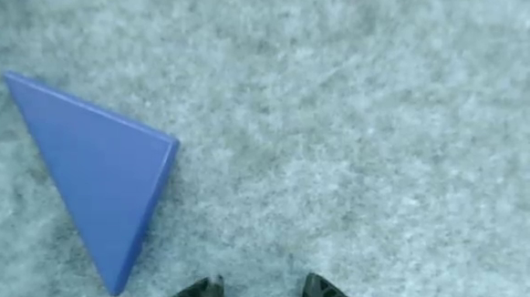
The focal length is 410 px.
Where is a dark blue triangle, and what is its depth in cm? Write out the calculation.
Pixel: (109, 162)
Endpoints: (56, 186), (163, 134)
Size in pixels = sqrt((163 - 56)**2 + (186 - 134)**2) = 119 px
Actual size ~ 3.0 cm
Depth = focal length * actual size / size in pixels = 410 * 3.0 / 119 = 10.3 cm
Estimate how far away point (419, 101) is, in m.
0.113
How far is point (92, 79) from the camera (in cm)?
11.3
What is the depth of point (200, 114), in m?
0.114
